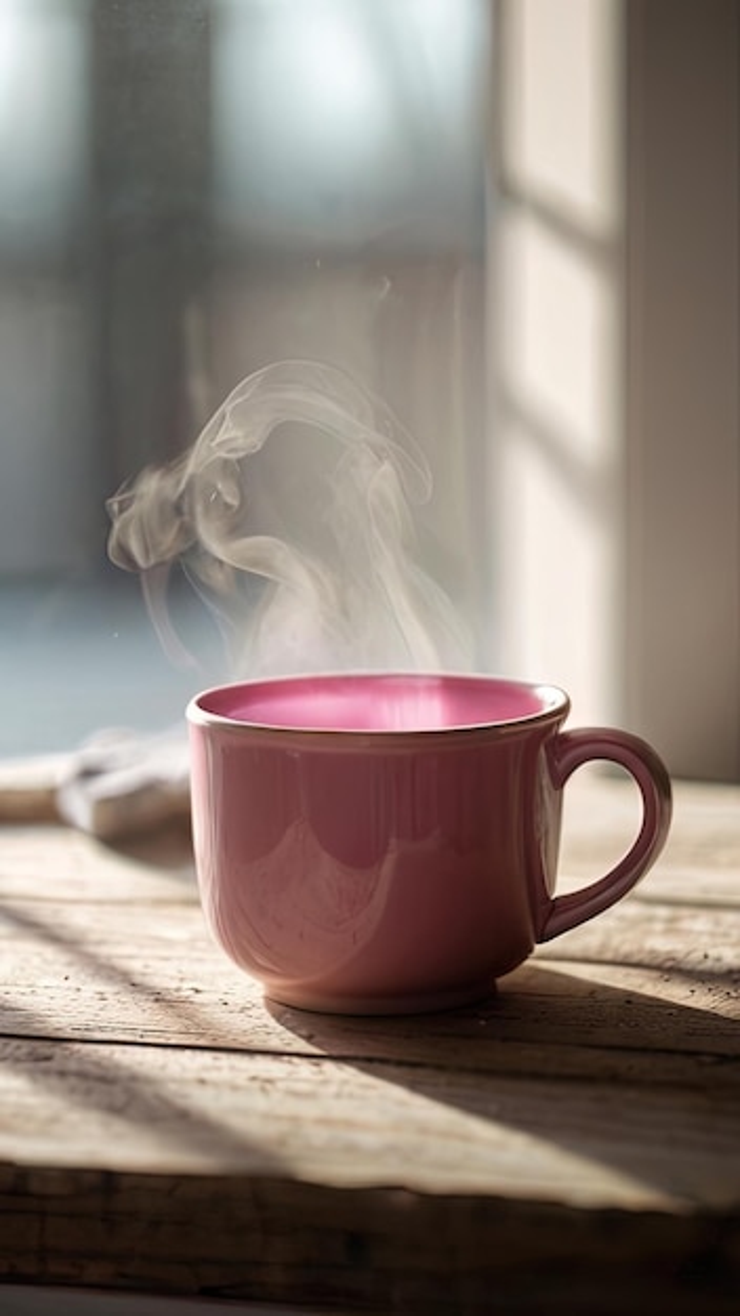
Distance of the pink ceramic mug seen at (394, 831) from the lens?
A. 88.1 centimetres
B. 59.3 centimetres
B
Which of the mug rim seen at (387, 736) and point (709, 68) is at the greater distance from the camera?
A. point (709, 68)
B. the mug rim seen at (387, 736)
A
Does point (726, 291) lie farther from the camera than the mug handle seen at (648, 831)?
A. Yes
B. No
A
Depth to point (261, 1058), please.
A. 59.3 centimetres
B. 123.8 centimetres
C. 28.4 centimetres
A
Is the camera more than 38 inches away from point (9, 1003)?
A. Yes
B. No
B
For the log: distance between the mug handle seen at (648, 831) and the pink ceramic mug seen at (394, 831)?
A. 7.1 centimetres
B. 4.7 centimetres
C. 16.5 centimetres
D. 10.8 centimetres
A
